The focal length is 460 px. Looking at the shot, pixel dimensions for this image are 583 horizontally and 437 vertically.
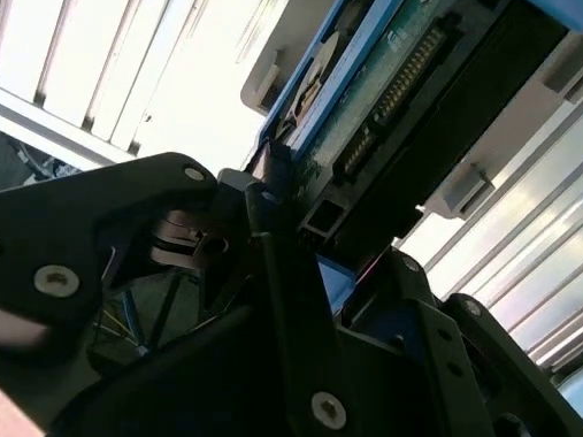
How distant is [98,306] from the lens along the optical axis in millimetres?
71

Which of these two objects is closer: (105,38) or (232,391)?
(232,391)

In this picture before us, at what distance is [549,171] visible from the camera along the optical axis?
371 mm

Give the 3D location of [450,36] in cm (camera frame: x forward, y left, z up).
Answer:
(9.6, -3.4, 3.9)

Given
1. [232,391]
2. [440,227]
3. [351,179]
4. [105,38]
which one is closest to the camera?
[232,391]

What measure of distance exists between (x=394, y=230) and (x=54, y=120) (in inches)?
13.19

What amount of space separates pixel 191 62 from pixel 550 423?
1.028 ft

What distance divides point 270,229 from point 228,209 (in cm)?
1.4

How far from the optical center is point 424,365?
91mm

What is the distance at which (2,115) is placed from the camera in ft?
1.174

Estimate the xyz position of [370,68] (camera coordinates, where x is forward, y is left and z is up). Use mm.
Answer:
(122, -21, 40)

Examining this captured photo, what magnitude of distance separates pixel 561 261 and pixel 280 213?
0.392 meters

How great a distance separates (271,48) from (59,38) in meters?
0.157

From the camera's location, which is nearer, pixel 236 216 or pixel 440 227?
pixel 236 216

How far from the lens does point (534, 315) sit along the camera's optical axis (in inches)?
17.85

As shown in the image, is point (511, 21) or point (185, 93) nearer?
point (511, 21)

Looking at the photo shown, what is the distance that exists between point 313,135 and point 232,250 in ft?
0.157

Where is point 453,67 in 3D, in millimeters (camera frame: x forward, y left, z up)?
(98, -35, 33)

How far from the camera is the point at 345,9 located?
0.179 m

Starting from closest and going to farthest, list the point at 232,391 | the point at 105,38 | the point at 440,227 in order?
the point at 232,391 → the point at 105,38 → the point at 440,227

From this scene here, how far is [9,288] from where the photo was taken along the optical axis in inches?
2.56

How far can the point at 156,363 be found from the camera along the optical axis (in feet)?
0.226

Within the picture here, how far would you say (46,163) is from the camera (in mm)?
1298
